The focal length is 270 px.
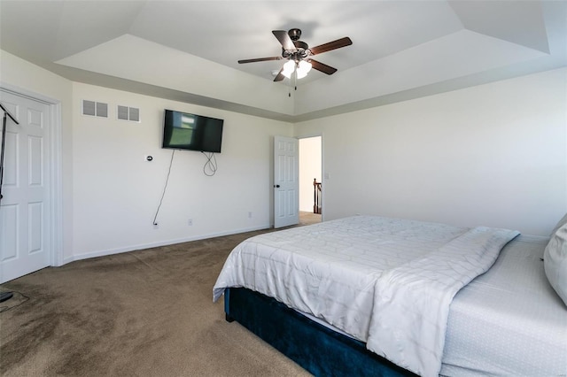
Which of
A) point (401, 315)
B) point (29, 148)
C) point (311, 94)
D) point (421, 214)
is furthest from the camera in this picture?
point (311, 94)

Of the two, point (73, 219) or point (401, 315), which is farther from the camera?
point (73, 219)

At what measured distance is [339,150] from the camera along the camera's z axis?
5.23 metres

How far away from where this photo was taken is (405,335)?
43.0 inches

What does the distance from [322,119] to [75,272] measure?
4.73 m

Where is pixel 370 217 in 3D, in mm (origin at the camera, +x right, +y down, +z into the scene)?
(1046, 345, 3188)

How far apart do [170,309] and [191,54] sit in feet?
11.1

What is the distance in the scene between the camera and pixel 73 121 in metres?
3.53

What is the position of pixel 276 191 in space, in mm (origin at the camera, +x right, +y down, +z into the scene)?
(-142, 66, 5680)

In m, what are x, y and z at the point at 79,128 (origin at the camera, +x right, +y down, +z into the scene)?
(-2.74, -0.80, 3.57)

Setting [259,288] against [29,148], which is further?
[29,148]

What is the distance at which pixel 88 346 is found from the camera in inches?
69.1

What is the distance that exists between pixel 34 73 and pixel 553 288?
15.3ft

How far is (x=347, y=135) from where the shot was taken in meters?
5.10

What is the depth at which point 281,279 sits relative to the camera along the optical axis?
1.62 meters

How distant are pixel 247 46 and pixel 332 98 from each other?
5.86 feet

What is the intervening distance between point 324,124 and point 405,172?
6.36ft

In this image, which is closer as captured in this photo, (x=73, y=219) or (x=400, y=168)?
(x=73, y=219)

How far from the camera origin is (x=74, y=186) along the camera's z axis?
140 inches

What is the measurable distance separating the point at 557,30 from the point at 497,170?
1660 mm

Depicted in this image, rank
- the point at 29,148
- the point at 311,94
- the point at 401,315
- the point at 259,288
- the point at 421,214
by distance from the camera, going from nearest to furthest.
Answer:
1. the point at 401,315
2. the point at 259,288
3. the point at 29,148
4. the point at 421,214
5. the point at 311,94

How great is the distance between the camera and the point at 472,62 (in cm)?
320

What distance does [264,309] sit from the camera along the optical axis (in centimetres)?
175
